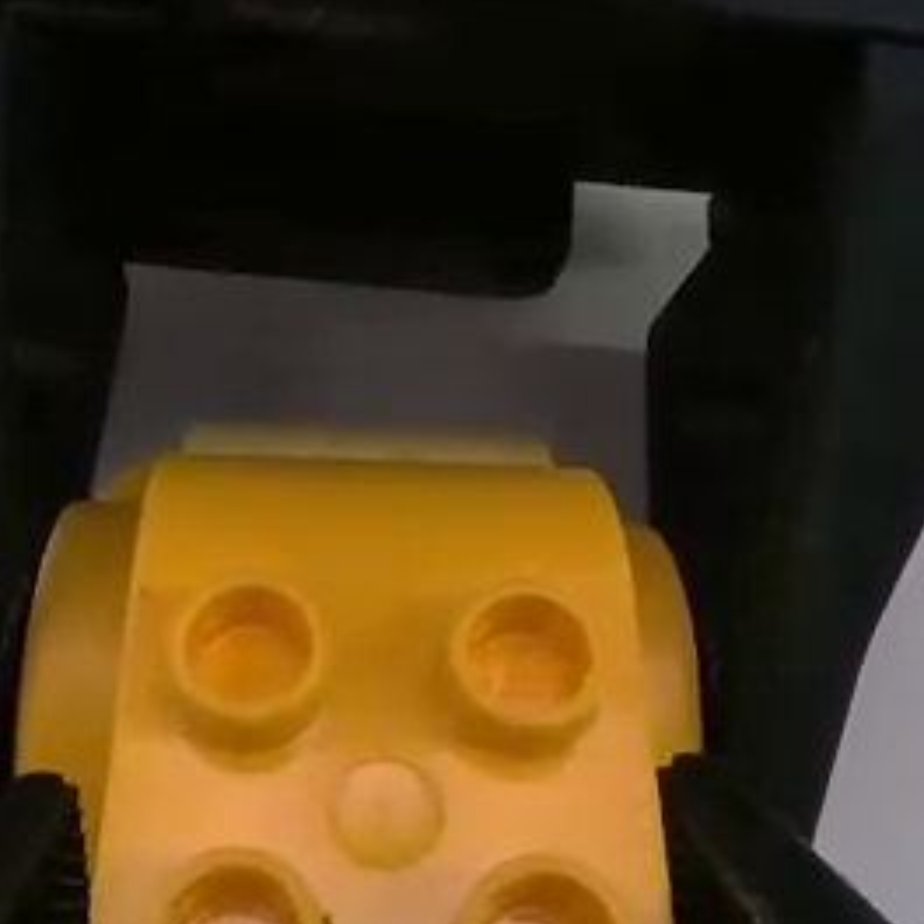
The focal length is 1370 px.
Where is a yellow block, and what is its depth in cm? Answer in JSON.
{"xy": [355, 705], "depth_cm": 8.6}
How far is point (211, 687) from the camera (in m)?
0.085
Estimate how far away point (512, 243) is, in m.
0.152
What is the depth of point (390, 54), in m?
0.110
